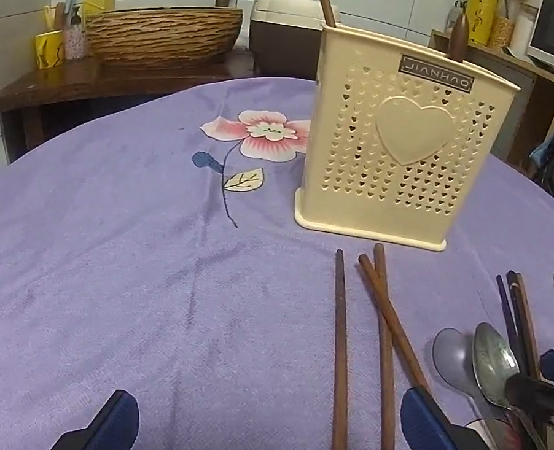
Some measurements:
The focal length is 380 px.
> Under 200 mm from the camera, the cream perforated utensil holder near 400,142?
No.
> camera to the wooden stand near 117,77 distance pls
Approximately 704 mm.
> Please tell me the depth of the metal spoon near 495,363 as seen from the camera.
Approximately 183 mm.
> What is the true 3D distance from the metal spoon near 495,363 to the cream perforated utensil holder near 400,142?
Approximately 157 mm.
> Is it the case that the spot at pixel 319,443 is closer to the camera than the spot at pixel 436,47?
Yes.
